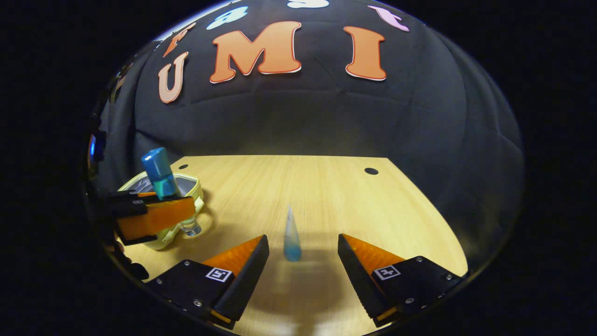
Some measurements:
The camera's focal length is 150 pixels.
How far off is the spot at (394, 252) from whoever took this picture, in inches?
It's 8.9 in away.
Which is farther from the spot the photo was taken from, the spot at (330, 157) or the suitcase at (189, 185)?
It's the spot at (330, 157).
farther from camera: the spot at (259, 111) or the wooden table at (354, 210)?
My answer is the spot at (259, 111).
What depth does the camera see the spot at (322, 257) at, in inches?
Close to 9.5 in.
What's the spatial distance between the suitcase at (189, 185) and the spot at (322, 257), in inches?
Roughly 17.0 in.
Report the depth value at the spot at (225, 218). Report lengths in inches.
13.1 in from the camera.
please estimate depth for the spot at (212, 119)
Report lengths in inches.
Roughly 21.6 in from the viewpoint.
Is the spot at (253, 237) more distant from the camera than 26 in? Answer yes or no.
No
